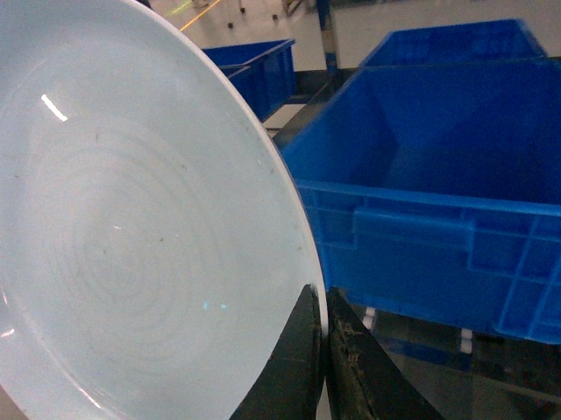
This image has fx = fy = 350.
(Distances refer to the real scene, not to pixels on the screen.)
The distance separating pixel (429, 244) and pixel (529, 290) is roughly 101 millimeters.
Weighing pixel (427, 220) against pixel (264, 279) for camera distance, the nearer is pixel (264, 279).
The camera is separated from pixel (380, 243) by 362 millimeters.
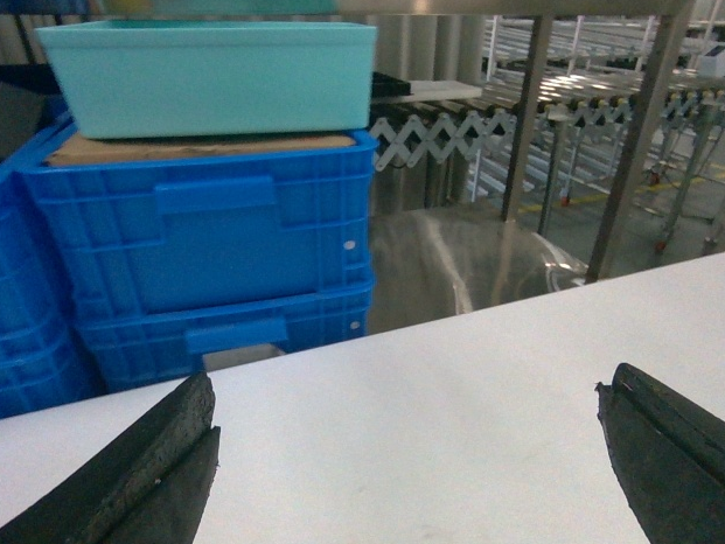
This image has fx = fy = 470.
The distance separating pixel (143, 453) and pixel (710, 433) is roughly 97 millimeters.
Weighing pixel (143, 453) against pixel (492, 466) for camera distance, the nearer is pixel (143, 453).
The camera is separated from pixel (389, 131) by 1571 millimeters.
